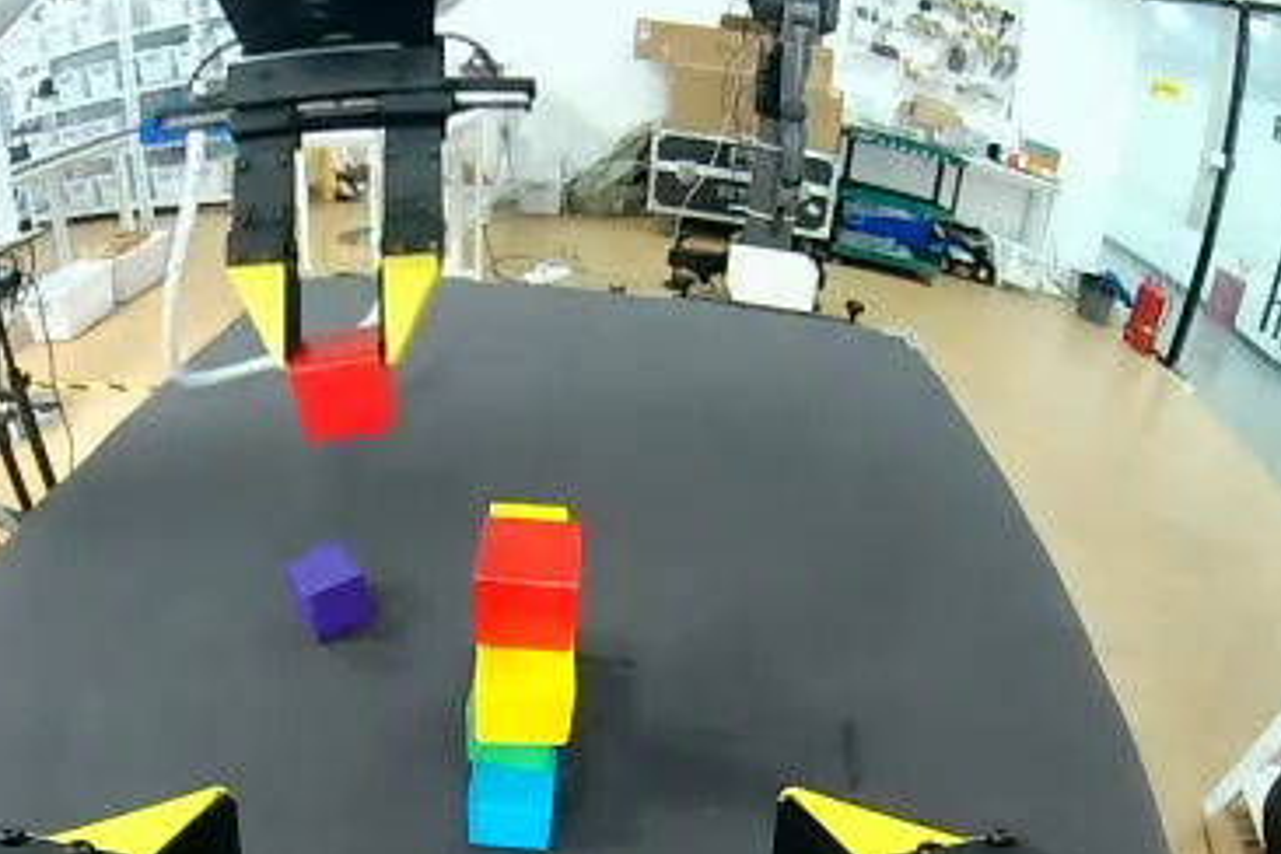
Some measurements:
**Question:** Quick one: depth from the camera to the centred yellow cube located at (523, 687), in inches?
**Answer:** 8.9 in

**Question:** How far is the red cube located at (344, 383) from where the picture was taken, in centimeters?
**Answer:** 23.0 cm

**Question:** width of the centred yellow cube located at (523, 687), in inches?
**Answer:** 1.2 in

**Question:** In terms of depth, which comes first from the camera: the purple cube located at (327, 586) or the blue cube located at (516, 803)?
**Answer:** the blue cube

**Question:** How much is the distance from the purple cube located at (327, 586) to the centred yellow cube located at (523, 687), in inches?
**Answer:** 5.7 in

